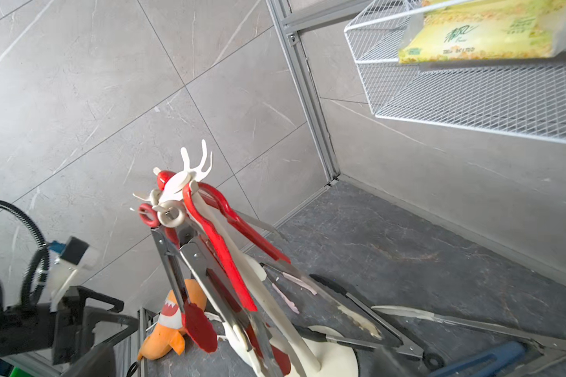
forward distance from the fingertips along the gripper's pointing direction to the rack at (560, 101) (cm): 20.2
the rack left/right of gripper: right
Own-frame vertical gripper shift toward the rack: up
